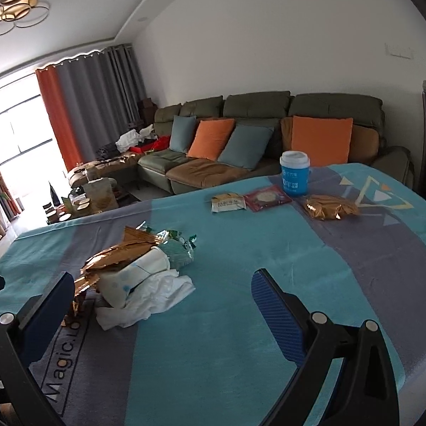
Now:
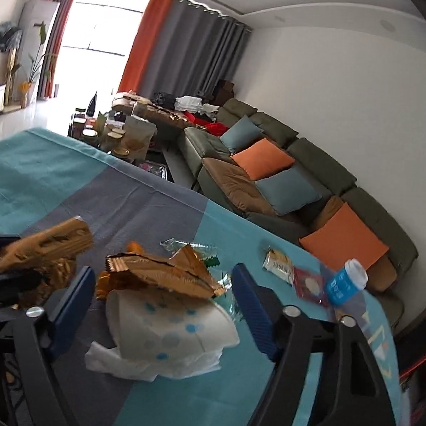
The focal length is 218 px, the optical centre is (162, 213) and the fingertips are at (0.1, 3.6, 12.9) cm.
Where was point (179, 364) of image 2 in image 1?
[150, 293]
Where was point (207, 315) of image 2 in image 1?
[145, 255]
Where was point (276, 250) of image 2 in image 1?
[218, 195]
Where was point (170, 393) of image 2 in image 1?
[165, 320]
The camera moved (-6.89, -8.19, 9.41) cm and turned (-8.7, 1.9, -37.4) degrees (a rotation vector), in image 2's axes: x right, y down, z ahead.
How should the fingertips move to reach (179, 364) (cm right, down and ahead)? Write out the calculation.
In image 1: (150, 293)
Lens distortion: too large to triangulate
Depth by eye ≈ 12.2 cm
Right of the camera ≈ 1.2 cm
Down from the camera ≈ 10.3 cm
From the fingertips = (right, down, depth) - fingertips = (1.2, 10.3, 12.2) - (0.1, 3.6, 12.9) = (1.1, 6.7, -0.7) cm
Between the fingers? no
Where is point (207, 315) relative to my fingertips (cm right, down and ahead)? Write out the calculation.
In image 1: (145, 255)
Lens distortion: too large to triangulate
Depth by eye ≈ 13.2 cm
Right of the camera ≈ 3.0 cm
Down from the camera ≈ 6.8 cm
From the fingertips = (right, down, depth) - fingertips = (3.0, 6.8, 13.2) - (0.1, 3.6, 12.9) = (2.9, 3.2, 0.3) cm
Between the fingers? no
